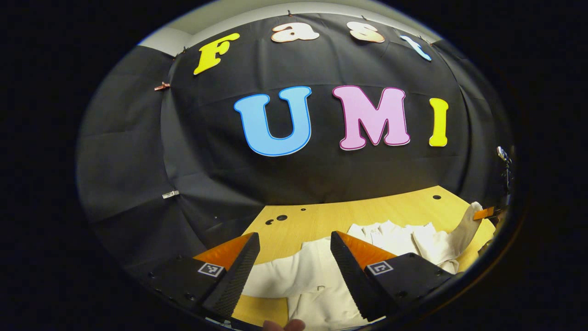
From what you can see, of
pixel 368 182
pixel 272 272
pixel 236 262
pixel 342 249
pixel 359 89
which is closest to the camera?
pixel 236 262

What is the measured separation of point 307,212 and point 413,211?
0.53 m

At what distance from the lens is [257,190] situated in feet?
2.42

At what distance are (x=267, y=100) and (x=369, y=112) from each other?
1.377 ft

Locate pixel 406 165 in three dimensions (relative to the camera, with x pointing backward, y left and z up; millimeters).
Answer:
(-552, -536, 21)

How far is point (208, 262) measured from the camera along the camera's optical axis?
0.242 ft

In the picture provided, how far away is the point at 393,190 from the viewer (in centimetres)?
62.0

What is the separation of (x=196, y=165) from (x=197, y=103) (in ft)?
1.24

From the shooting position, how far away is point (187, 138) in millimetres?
625

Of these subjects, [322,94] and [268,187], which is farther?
[268,187]

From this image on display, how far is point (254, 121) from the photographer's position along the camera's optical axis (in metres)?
0.57

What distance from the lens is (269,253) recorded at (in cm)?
42.0

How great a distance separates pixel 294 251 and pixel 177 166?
71.9cm

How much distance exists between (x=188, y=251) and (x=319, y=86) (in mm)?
1098

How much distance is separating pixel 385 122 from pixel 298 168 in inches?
17.65

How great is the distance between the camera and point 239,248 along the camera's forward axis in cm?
10.5

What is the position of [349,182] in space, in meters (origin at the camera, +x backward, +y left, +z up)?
(-0.640, -0.258, -0.071)

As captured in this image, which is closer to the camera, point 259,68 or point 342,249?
point 342,249

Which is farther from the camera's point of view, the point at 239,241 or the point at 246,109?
the point at 246,109

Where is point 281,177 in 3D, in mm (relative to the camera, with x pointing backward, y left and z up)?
(-678, 55, -43)

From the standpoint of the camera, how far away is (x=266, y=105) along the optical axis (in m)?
0.55

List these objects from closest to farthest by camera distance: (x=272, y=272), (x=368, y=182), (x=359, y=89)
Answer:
1. (x=272, y=272)
2. (x=359, y=89)
3. (x=368, y=182)

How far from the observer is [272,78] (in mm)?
507
